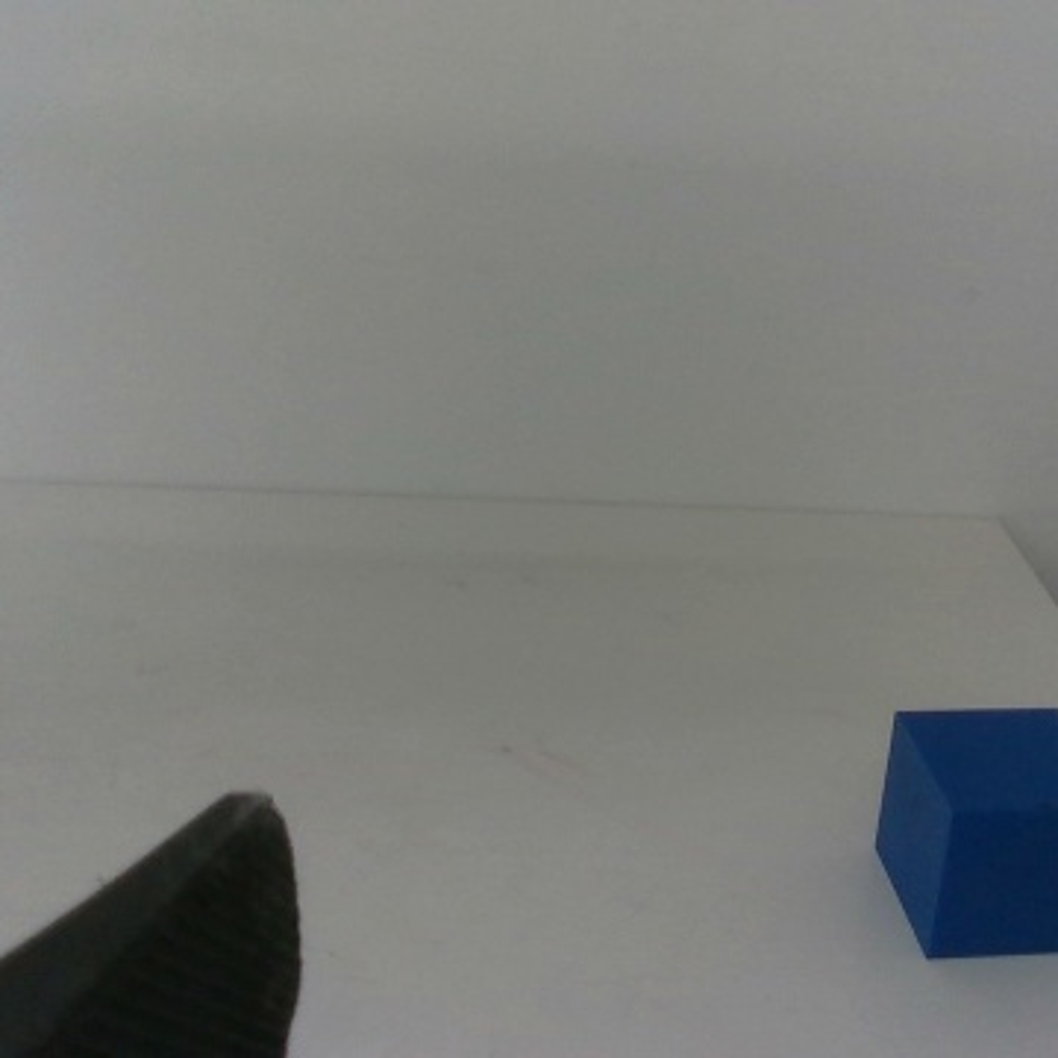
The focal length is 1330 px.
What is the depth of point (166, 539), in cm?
60.8
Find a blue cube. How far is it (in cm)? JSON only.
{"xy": [1003, 797], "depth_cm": 36.0}
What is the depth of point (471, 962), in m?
0.367
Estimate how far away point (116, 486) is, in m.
0.656
